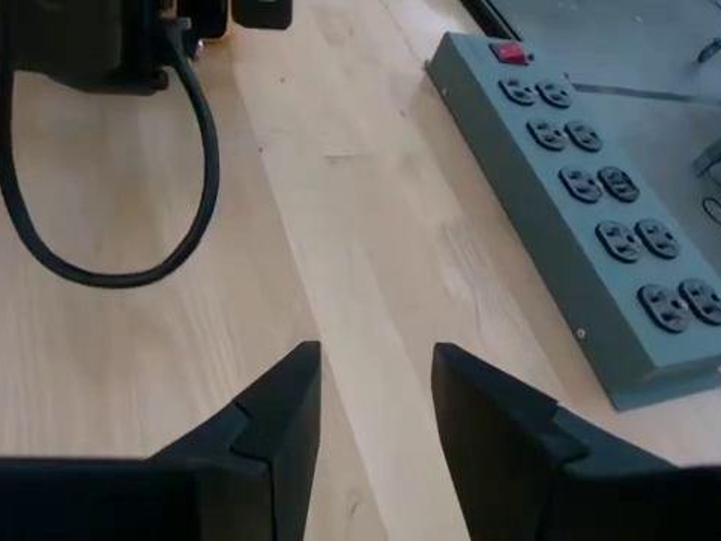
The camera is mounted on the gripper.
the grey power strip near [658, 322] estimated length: 332 mm
